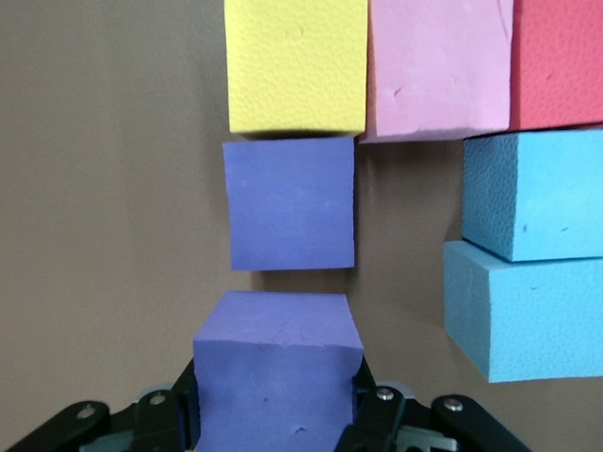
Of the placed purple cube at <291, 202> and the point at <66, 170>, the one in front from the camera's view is the placed purple cube at <291, 202>.
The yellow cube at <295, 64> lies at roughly 16 cm from the camera.
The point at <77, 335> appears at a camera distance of 25 cm.
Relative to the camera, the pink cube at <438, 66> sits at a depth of 16 cm.
